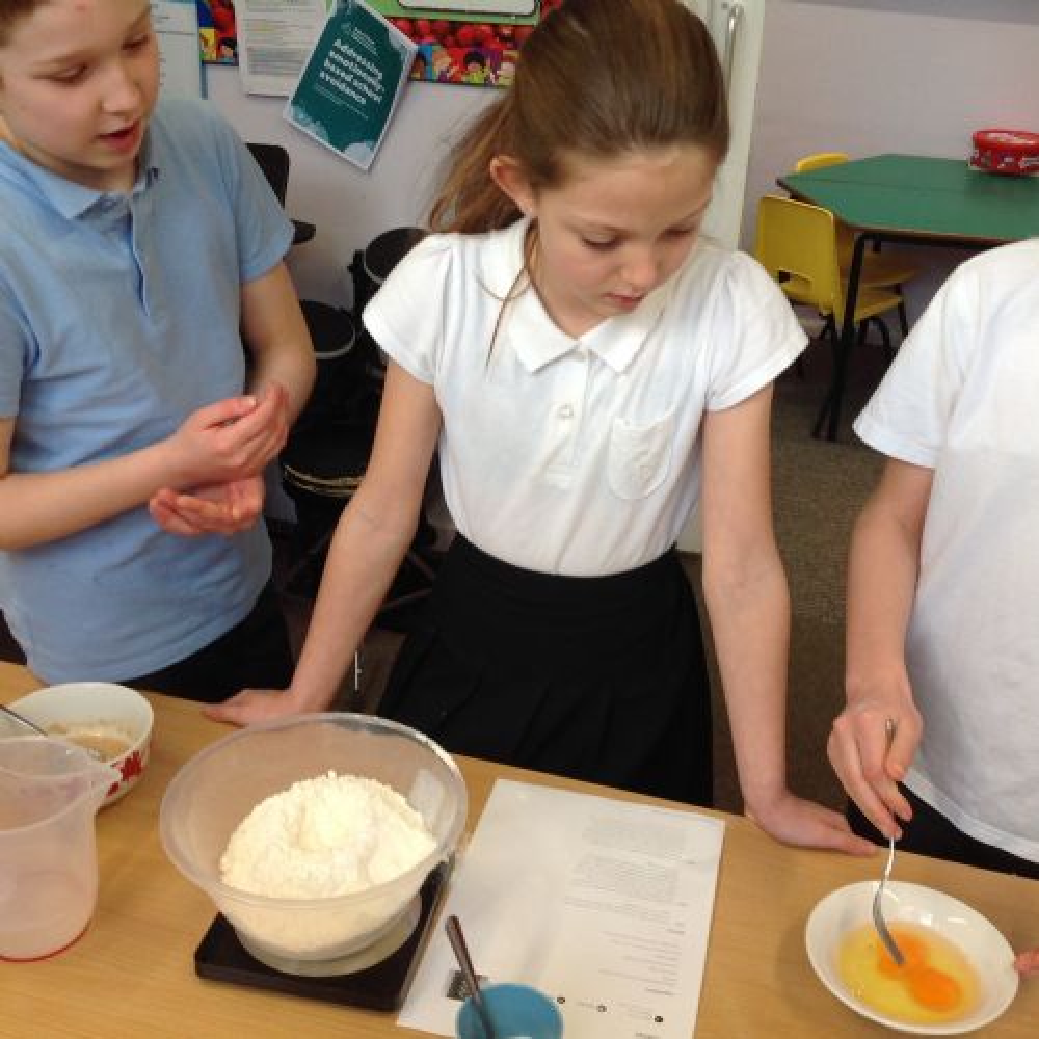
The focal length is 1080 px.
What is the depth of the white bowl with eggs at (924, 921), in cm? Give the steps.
Endpoints: (806, 922), (1018, 992)
Real size ≈ 17.1 cm
Size in the image = √((1018 - 806)² + (992 - 922)²) = 223 px
Distance = focal length · real size / size in the image = 1080 · 17.1 / 223 = 82.8 cm
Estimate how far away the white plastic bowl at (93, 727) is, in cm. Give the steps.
Endpoints: (30, 691), (126, 793)
Real size ≈ 13.7 cm
Size in the image = √((126 - 30)² + (793 - 691)²) = 140 px
Distance = focal length · real size / size in the image = 1080 · 13.7 / 140 = 105.7 cm
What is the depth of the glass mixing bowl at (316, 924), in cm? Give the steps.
Endpoints: (159, 836), (463, 836)
Real size ≈ 23.9 cm
Size in the image = 463 - 159 = 304 px
Distance = focal length · real size / size in the image = 1080 · 23.9 / 304 = 84.9 cm
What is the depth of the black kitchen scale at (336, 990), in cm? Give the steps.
Endpoints: (193, 963), (439, 907)
Real size ≈ 18.9 cm
Size in the image = √((439 - 193)² + (963 - 907)²) = 252 px
Distance = focal length · real size / size in the image = 1080 · 18.9 / 252 = 81.0 cm
